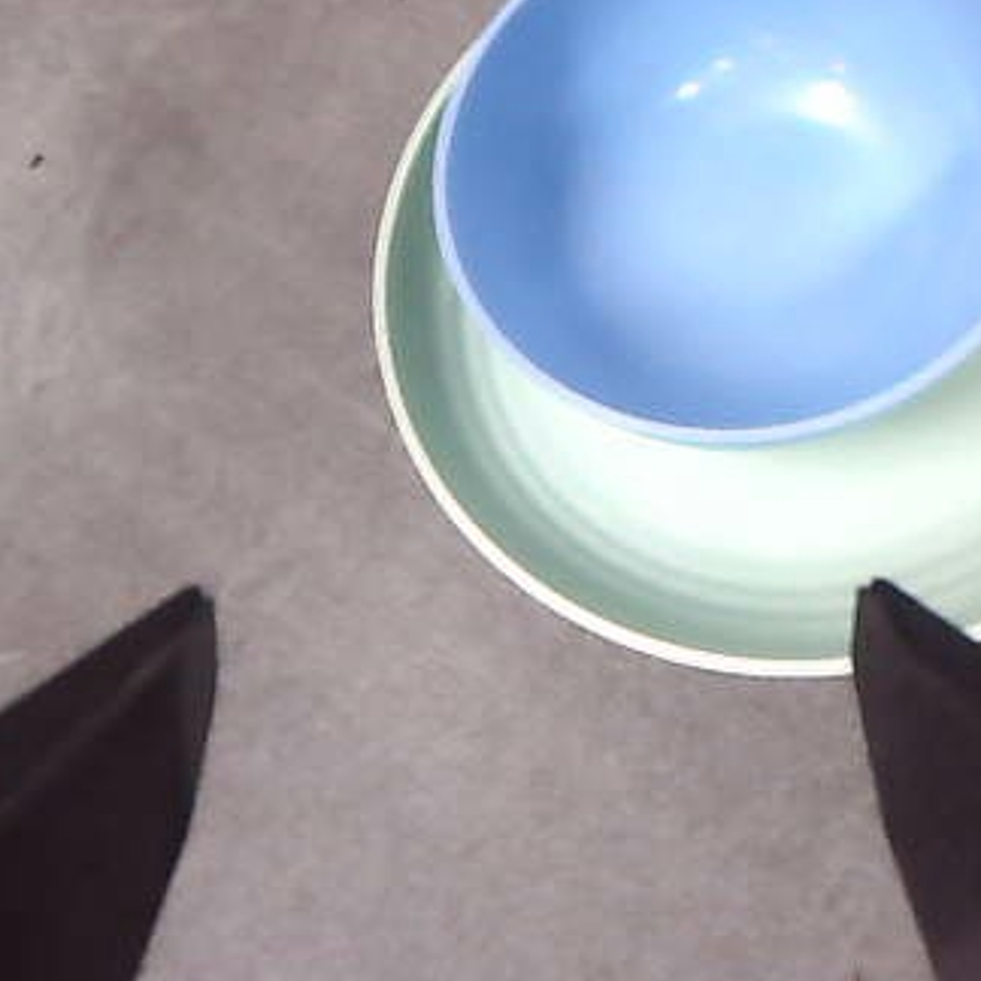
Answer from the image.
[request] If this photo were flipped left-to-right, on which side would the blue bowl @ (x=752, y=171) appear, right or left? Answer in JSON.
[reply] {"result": "left"}
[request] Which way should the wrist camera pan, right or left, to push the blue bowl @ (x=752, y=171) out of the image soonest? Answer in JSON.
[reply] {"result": "left"}
